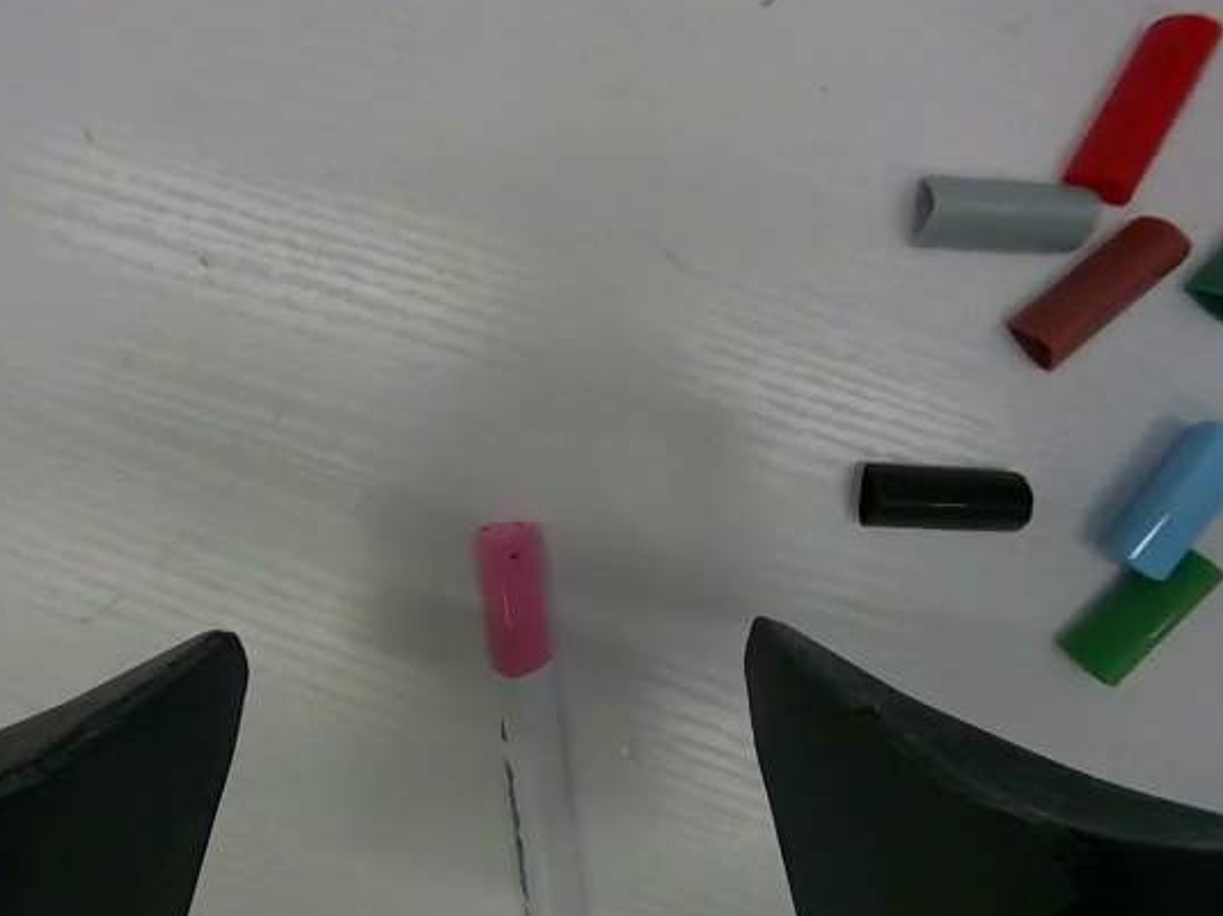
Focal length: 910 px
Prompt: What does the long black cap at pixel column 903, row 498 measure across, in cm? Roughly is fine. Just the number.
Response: 1

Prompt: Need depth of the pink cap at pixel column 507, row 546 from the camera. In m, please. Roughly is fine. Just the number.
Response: 0.18

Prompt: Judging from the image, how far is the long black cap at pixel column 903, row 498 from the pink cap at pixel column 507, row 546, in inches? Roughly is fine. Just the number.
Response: 3

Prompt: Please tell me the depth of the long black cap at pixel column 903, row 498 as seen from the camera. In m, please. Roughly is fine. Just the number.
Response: 0.18

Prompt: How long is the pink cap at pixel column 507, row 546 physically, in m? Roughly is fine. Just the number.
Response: 0.03

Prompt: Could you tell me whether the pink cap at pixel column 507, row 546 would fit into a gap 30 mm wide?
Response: yes

